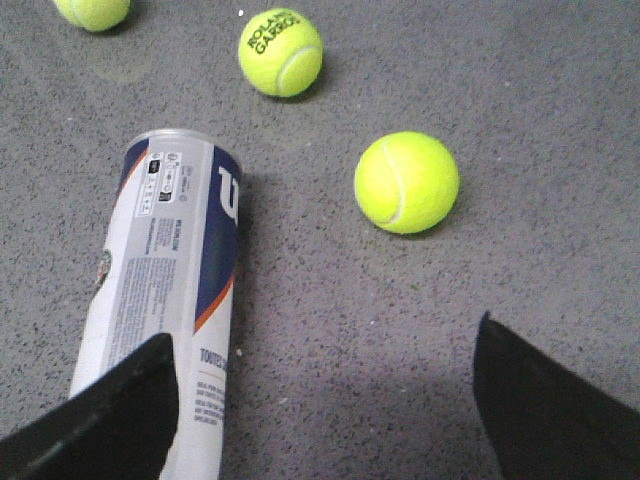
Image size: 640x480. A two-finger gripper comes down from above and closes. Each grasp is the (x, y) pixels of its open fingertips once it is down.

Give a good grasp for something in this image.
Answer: [[339, 178], [473, 198]]

